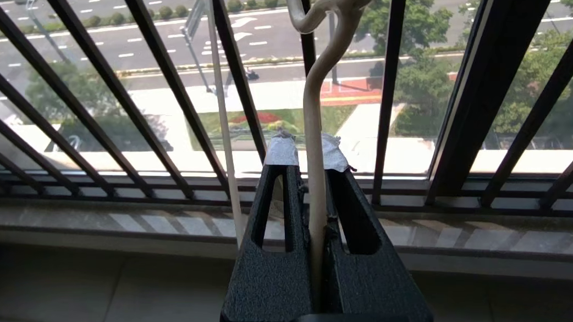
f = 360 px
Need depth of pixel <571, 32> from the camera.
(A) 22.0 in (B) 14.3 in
A
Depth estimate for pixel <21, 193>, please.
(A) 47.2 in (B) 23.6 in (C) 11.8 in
A
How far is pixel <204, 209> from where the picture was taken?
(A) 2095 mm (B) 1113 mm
B
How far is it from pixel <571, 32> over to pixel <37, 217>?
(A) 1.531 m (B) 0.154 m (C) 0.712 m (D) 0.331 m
A
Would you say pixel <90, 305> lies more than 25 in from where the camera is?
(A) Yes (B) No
A
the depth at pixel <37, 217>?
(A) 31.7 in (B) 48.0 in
B
